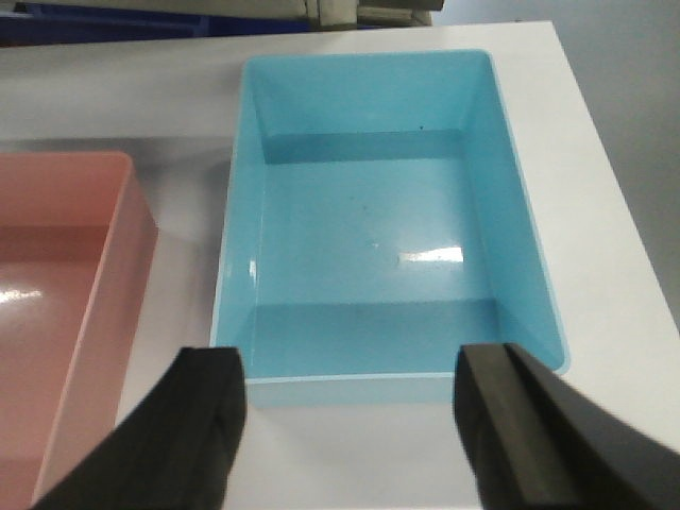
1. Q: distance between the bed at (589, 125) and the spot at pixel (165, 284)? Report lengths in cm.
This image doesn't seem to have a bed in it.
2. Of the teal-blue tub at (372, 244) and the spot at pixel (306, 438), which lies nearer to the camera?
That would be the spot at pixel (306, 438).
3. Checking: how far is the spot at pixel (475, 78) from my camera right now? Report lengths in cm.
Roughly 51.7 cm from the viewpoint.
4. Quick check: how far is the spot at pixel (309, 287) from the spot at pixel (481, 131)? Report lengths in cm.
Best guess: 22.6 cm.
